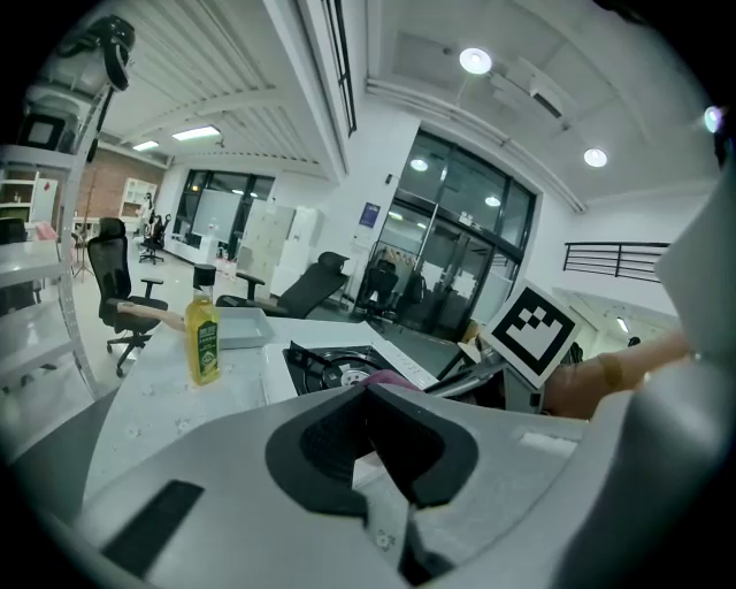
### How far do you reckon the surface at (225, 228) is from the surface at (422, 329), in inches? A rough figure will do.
Measured point to point, the surface at (225, 228) and the surface at (422, 329) are 205 in apart.

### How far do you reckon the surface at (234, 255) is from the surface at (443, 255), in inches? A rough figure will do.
Measured point to point, the surface at (234, 255) and the surface at (443, 255) are 188 in apart.

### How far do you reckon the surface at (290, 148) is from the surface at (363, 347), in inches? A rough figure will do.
Measured point to point, the surface at (290, 148) and the surface at (363, 347) are 148 in apart.

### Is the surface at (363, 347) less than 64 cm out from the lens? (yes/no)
Yes

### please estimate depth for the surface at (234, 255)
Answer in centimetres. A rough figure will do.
The distance from the camera to the surface at (234, 255) is 348 cm.

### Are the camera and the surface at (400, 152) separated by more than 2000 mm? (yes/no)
Yes

